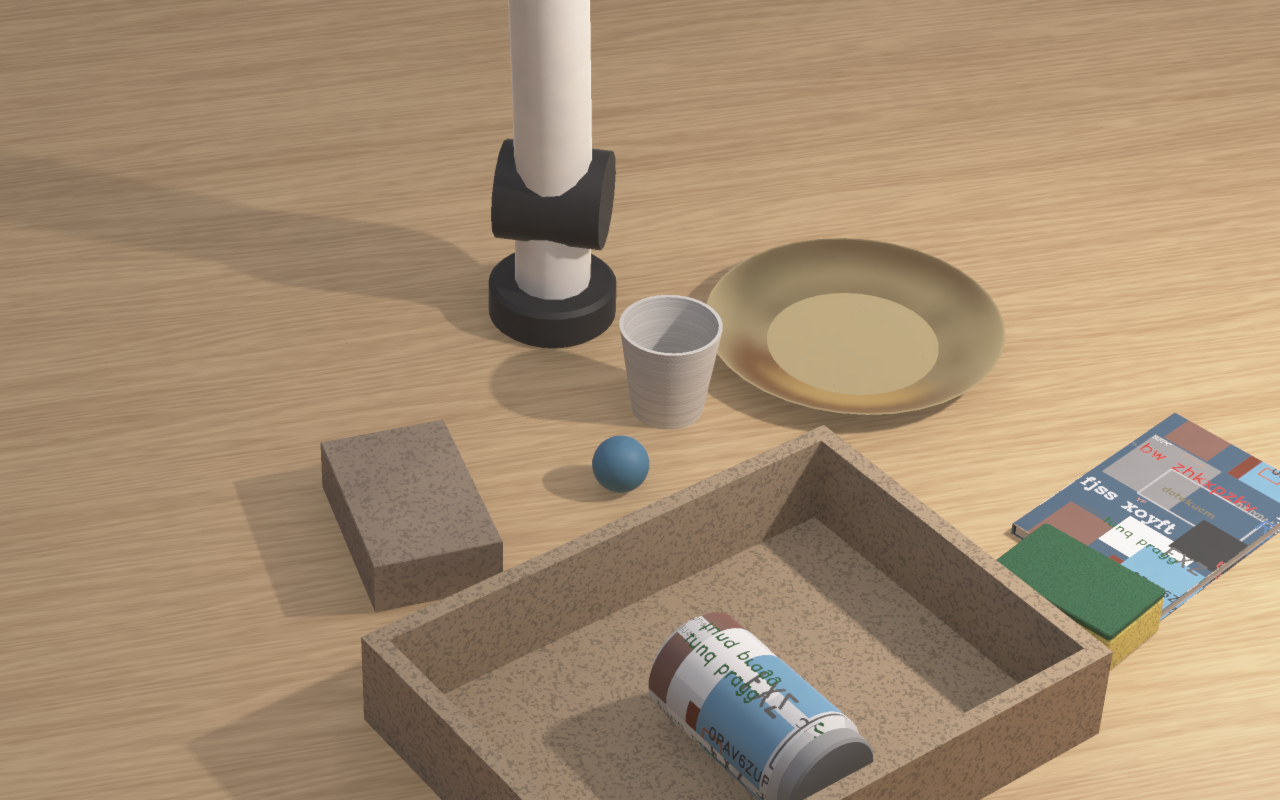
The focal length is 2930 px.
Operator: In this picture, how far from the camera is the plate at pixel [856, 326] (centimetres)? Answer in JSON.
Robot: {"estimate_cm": 236}
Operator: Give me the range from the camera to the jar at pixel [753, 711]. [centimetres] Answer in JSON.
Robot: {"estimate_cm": 189}
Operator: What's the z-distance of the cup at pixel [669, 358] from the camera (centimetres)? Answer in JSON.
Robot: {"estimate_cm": 219}
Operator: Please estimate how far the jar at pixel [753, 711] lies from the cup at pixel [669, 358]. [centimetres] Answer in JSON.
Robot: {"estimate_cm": 38}
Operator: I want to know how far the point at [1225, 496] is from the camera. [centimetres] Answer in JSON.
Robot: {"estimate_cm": 219}
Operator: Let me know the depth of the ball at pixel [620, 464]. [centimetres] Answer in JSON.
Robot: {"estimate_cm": 216}
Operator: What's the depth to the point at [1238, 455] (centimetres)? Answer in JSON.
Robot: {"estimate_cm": 223}
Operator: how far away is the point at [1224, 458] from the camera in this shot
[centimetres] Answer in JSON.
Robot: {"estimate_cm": 222}
